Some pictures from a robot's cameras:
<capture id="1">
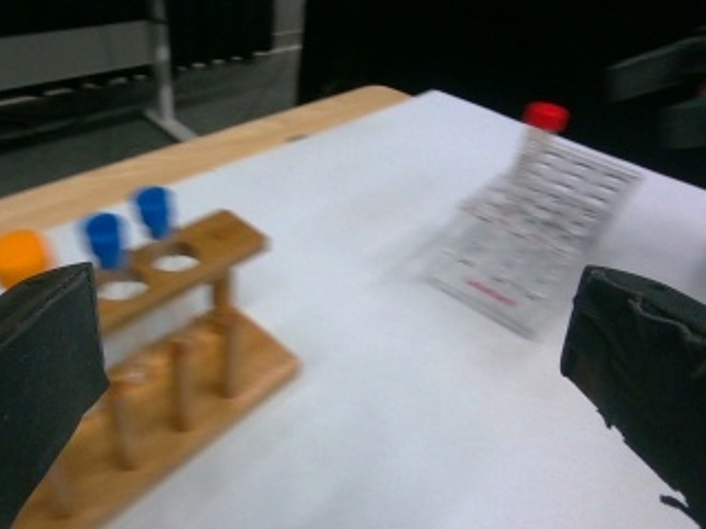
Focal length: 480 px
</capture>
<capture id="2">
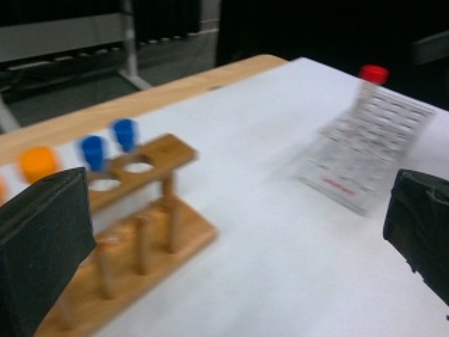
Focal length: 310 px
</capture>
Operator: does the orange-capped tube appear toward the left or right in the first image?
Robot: left
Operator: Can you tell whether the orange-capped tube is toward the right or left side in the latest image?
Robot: left
